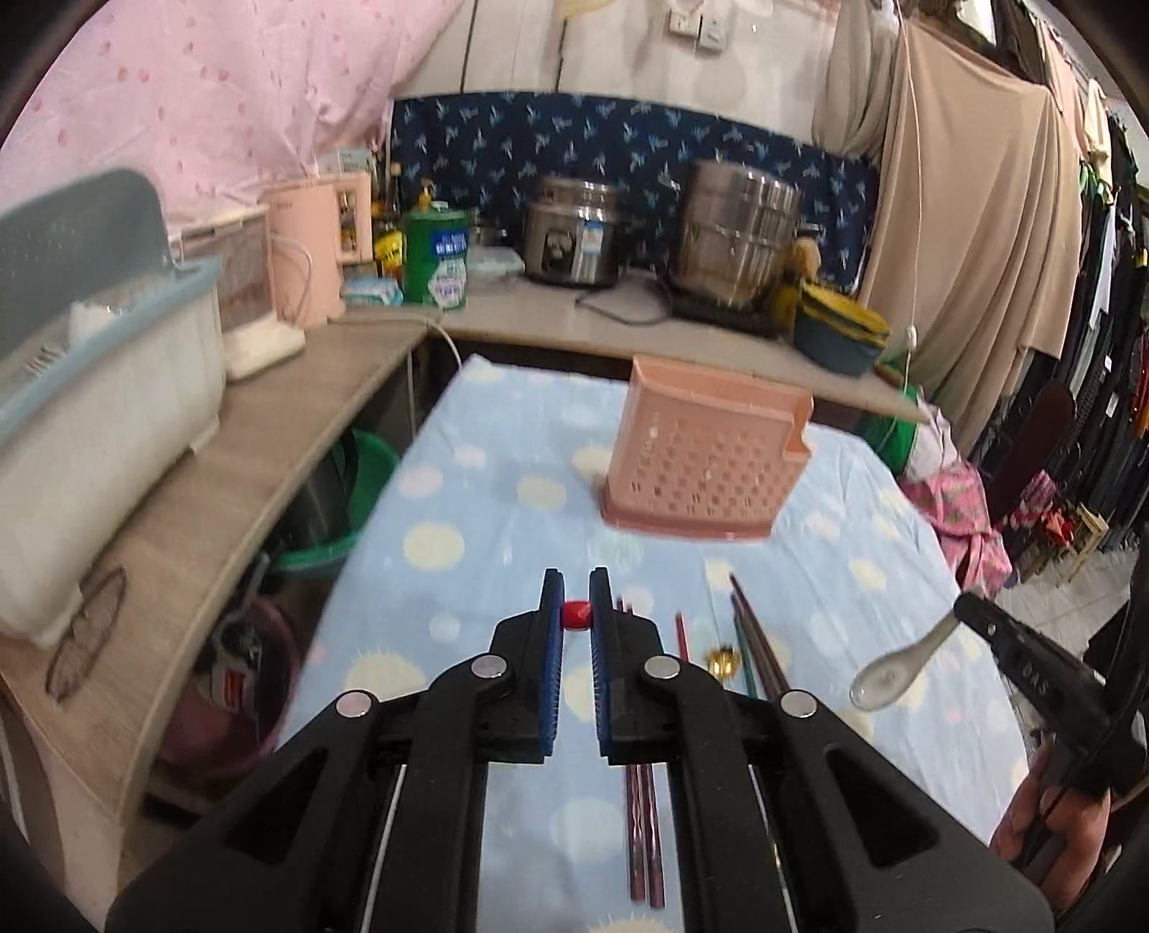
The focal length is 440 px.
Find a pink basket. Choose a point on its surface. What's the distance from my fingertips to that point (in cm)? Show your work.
Where the fingertips would meet: pixel (575, 581), depth ≈ 13.1 cm
Pink basket: pixel (712, 455), depth ≈ 36.2 cm
Forward = object depth − fingertip depth = 36.2 − 13.1 = 23.1 cm
Right of the fingertips ≈ 11.5 cm
Down from the fingertips ≈ -4.4 cm
Distance = √(forward² + right² + down²) = √(23.1² + 11.5² + (-4.4)²) = 26.2 cm
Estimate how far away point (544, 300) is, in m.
0.88
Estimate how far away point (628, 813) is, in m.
0.21
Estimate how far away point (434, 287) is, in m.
0.71
